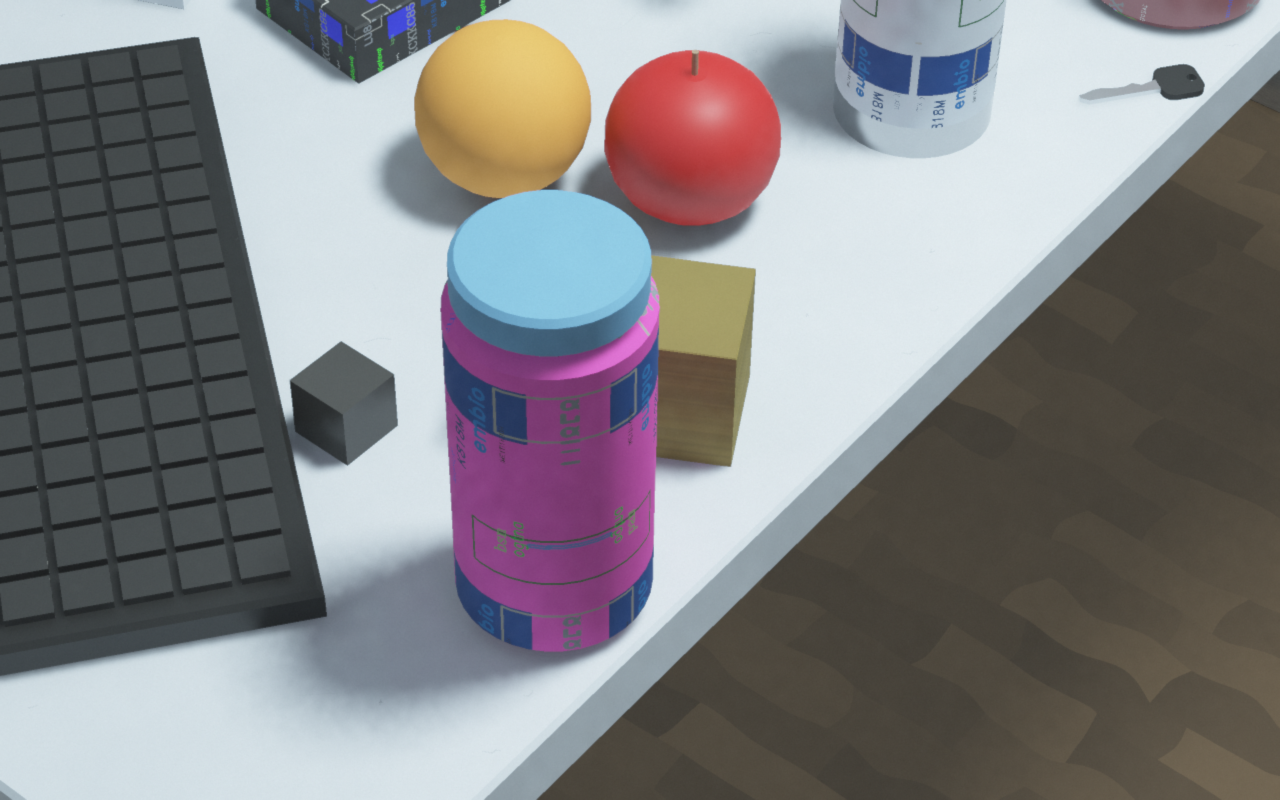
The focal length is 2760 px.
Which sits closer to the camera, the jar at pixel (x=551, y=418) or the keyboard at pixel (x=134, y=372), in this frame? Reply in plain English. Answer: The jar sits closer.
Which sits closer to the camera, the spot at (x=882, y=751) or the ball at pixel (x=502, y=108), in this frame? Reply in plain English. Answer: The ball at pixel (x=502, y=108) sits closer.
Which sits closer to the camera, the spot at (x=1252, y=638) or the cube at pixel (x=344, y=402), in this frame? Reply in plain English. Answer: The cube at pixel (x=344, y=402) sits closer.
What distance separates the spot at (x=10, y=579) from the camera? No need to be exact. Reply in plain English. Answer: It's roughly 90 cm from the lens.
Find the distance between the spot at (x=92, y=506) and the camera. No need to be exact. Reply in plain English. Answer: It's roughly 92 cm from the lens.
